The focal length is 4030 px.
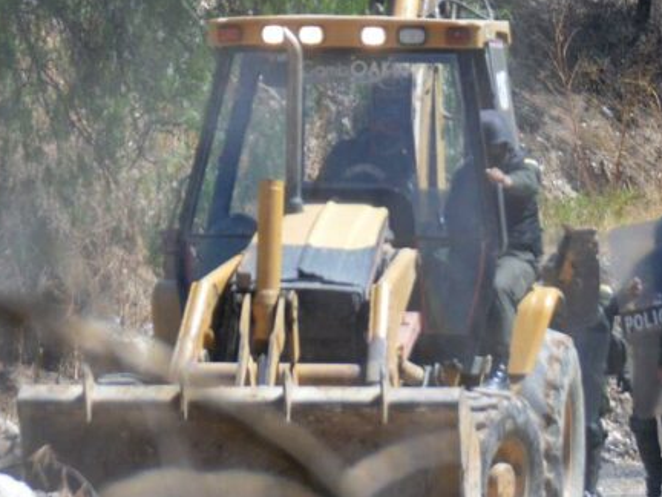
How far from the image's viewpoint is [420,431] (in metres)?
16.1

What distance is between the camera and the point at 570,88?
54.0 m

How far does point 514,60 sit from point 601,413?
88.5ft

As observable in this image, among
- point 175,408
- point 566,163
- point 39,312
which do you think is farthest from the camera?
point 566,163

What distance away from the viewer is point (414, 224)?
18669 mm

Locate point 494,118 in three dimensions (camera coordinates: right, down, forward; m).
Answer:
(0.75, -0.60, 18.62)

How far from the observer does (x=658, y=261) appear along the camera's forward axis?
29.4m

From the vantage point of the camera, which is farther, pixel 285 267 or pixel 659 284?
pixel 659 284

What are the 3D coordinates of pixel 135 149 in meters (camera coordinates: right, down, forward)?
(-1.45, -0.74, 30.02)

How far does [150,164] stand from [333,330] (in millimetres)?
12582

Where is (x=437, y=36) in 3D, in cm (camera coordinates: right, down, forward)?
(49, -98, 1856)

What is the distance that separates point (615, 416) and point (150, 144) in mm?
7574

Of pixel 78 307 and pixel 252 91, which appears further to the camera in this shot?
pixel 252 91

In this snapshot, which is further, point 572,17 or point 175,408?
point 572,17

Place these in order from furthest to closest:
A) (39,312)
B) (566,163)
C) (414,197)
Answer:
(566,163) > (414,197) > (39,312)

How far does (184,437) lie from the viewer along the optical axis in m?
15.2

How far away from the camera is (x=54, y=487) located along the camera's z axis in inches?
683

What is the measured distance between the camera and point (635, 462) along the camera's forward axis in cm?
3504

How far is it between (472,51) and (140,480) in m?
2.97

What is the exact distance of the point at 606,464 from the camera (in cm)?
3445

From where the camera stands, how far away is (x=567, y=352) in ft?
68.8

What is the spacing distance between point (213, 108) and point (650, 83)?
121 feet

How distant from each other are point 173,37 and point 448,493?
14.2 m
